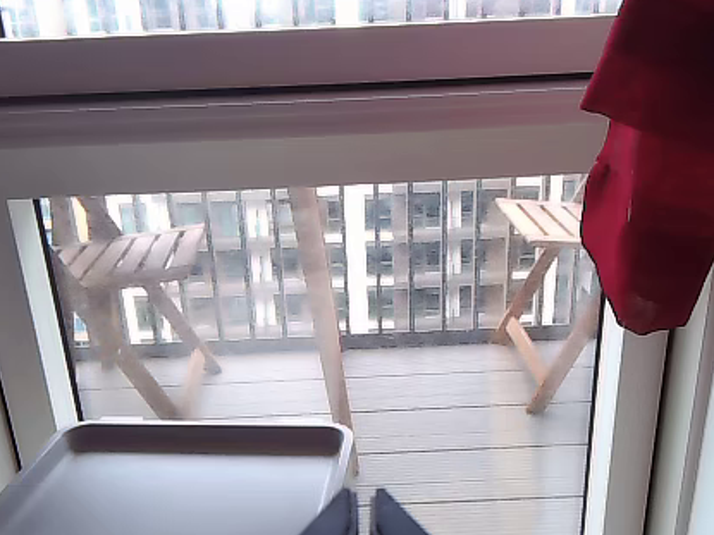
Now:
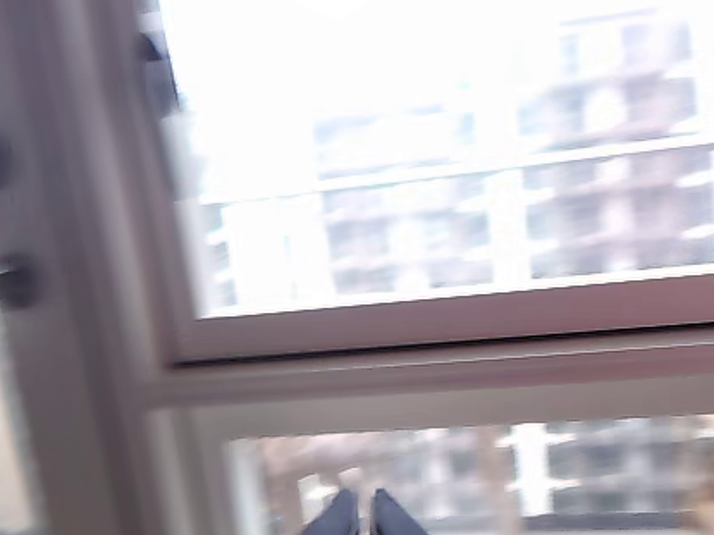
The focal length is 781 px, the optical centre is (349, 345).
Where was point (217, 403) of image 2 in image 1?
out of view
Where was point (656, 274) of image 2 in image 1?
[490, 19]
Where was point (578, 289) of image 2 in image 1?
[409, 29]
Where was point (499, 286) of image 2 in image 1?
[330, 25]
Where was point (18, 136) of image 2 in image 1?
out of view
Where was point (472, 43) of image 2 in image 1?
out of view
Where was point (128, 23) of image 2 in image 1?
out of view
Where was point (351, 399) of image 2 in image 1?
[153, 151]
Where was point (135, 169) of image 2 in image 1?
out of view
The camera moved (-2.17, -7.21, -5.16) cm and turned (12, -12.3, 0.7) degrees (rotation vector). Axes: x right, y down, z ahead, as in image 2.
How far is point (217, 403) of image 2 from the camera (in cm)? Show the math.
Match in image 1: out of view, so can't triangulate
Depth by eye: about 76.9 cm
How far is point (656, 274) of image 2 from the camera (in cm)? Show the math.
Match in image 1: (490, 19)
Lens distortion: small
Without the rotation = (490, 19) rotated by (-12, 12.3, -0.7) degrees = (655, 182)
Shift in y = 182 - 274 = -92 px
Pixels from centre = 182 - 345 = -163 px
Depth = (focal length * move down - pixels from centre * move ahead) / shift = (781 * (-7.21) - (-163) * (-5.16)) / (-92) = (-5631.01 - 841.08) / (-92) = -6472.09 / (-92) = 70.3 cm
